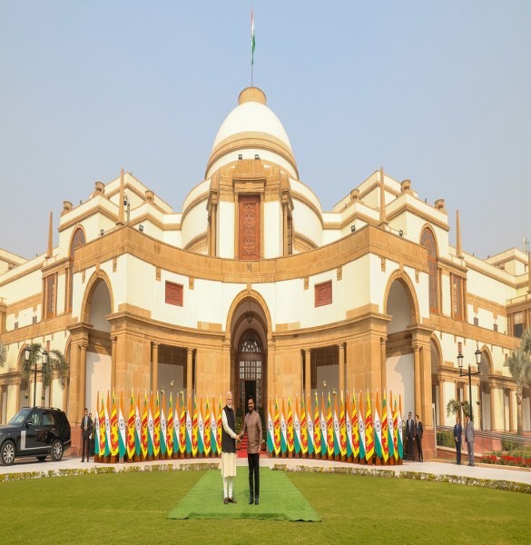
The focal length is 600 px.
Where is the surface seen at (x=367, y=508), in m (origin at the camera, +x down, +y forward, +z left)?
(4.24, 10.77, -1.83)

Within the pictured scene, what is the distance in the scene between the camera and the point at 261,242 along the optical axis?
31562mm

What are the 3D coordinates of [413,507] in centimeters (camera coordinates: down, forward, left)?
(435, 1109, -274)

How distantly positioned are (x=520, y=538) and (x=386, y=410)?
39.7 ft

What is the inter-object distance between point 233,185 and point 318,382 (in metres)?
11.4

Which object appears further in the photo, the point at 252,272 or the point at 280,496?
the point at 252,272

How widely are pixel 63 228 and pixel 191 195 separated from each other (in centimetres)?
1074

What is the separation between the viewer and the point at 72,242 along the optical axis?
4184cm

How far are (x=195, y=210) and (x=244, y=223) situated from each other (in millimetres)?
6246

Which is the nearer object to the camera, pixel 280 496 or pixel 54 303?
pixel 280 496

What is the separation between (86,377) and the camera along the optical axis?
26.4 m

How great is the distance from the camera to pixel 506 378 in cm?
4534

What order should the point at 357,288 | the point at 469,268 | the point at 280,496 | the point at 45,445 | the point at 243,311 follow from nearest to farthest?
the point at 280,496 → the point at 45,445 → the point at 357,288 → the point at 243,311 → the point at 469,268

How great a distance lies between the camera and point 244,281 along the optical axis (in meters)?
28.2

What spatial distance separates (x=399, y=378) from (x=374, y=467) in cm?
793

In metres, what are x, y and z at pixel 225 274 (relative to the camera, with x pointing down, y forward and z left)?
(0.11, 28.12, 1.88)

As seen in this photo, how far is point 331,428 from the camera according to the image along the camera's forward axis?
22.1 metres

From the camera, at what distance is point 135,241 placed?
24.1 m

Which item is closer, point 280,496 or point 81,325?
point 280,496

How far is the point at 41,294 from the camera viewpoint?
4719cm

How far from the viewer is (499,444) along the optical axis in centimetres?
3005

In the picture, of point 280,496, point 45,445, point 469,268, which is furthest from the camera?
point 469,268

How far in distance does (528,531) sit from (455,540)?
144 cm
